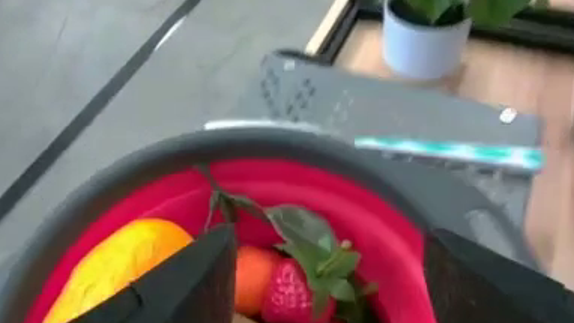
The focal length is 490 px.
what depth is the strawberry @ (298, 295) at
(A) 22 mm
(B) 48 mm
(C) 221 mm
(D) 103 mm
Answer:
C
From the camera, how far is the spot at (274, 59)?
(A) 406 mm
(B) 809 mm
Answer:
A
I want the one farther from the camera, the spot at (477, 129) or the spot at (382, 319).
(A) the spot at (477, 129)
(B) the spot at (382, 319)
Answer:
A
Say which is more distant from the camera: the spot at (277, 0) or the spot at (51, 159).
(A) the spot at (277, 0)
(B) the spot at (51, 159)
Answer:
A
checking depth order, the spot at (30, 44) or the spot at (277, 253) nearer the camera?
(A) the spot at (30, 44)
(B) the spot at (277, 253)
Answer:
B
